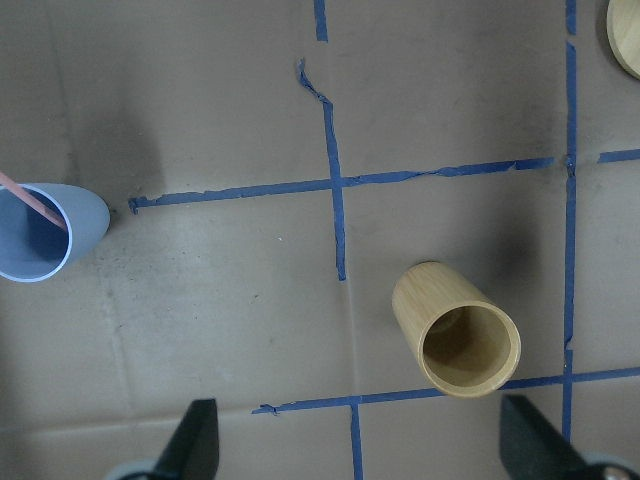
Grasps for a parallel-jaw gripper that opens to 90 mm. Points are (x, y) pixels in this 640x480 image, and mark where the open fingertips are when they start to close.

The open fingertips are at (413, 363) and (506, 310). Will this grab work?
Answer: Yes

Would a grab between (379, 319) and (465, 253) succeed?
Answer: No

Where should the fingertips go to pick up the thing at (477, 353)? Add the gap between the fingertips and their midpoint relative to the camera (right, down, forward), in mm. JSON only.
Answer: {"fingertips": [[415, 367], [504, 306]], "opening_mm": 90, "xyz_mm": [112, 84, 389]}

